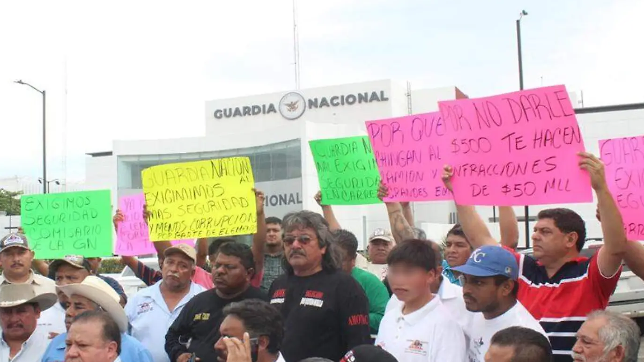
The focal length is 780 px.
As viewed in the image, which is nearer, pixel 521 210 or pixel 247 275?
pixel 247 275

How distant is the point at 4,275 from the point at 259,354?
3.50m

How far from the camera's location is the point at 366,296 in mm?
5589

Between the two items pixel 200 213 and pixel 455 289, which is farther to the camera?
pixel 200 213

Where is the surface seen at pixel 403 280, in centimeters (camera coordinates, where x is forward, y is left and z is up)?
(460, -48, -59)

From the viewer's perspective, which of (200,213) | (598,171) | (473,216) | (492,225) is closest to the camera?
(598,171)

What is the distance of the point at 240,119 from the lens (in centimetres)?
6058

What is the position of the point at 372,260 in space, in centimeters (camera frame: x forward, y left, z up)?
(813, -52, -82)

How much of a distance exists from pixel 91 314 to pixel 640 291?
11.7m

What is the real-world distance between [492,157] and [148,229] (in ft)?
12.3

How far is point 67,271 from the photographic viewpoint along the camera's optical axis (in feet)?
23.1

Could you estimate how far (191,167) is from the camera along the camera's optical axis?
729 centimetres

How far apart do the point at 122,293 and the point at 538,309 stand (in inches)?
191

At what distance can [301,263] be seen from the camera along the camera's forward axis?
17.2 feet

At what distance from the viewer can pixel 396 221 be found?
6.61 meters

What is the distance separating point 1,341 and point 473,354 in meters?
3.21

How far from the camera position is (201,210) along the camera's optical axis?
722 centimetres

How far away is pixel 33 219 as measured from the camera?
823 cm

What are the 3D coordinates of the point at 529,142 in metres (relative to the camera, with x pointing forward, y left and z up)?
(5.68, -1.49, 0.28)

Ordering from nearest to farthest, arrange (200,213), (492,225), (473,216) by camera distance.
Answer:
(473,216)
(200,213)
(492,225)

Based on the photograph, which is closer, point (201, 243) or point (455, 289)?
point (455, 289)

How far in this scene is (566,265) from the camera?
192 inches

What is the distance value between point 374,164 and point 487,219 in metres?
42.8
